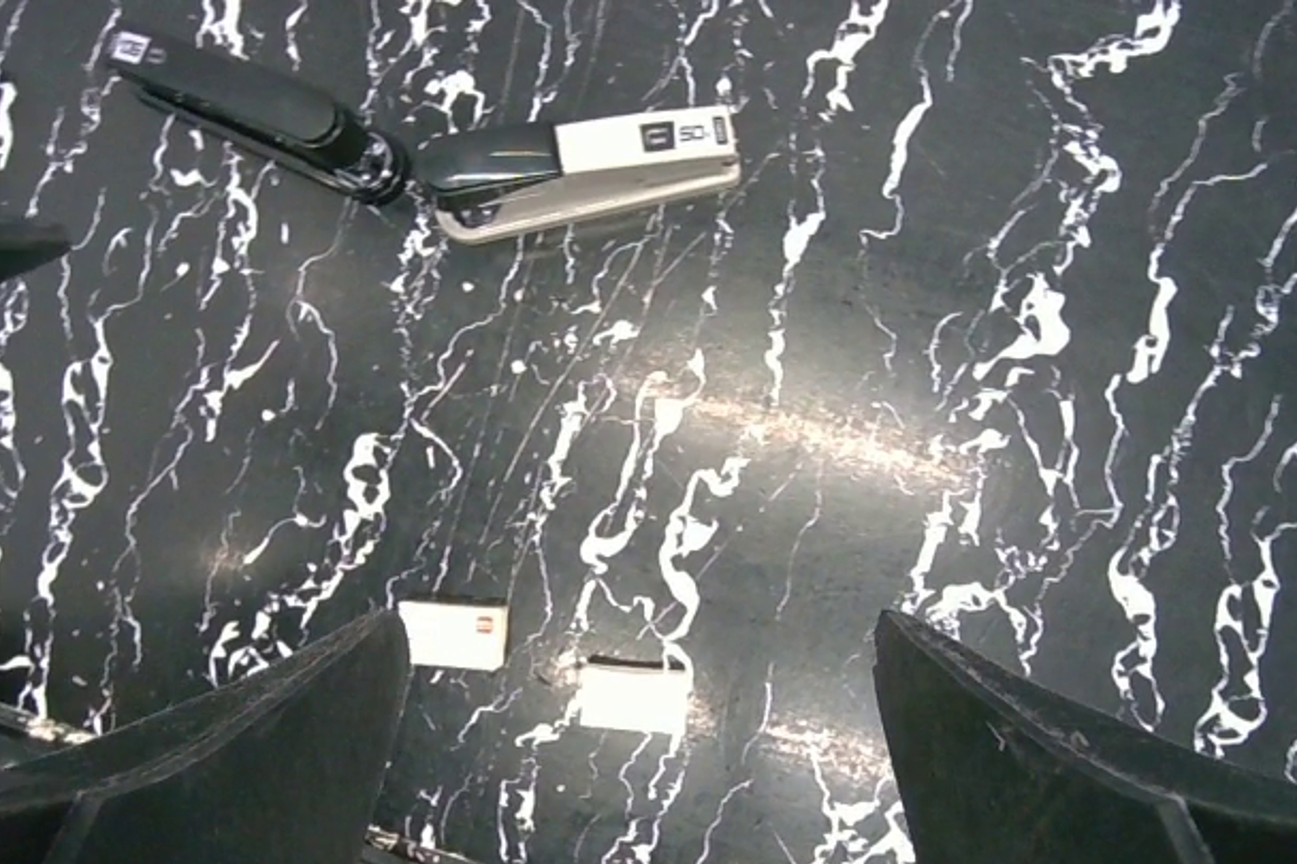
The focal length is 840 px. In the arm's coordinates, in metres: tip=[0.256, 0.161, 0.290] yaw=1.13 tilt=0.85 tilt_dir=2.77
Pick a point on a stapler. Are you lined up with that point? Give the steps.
Stapler: pixel (513, 180)
Spot straight below the gripper: (690, 552)
Offset right in the image ≈ -0.077 m
Offset up in the image ≈ 0.168 m
Image right, in the arm's axes = (cos(yaw), sin(yaw)) = (cos(1.13), sin(1.13)) = (0.427, 0.904)
Image up, in the arm's axes = (-sin(yaw), cos(yaw)) = (-0.904, 0.427)
Move = offset right · image right + offset up · image up = -0.077 · (0.427, 0.904) + 0.168 · (-0.904, 0.427) = (-0.185, 0.002) m
Target = tip + move = (0.256, 0.161) + (-0.185, 0.002) = (0.071, 0.163) m
Distance to move = √((-0.185)² + 0.002²) = 0.185 m
Lined up (within 0.02 m)? 0.185 ≥ 0.02, so no
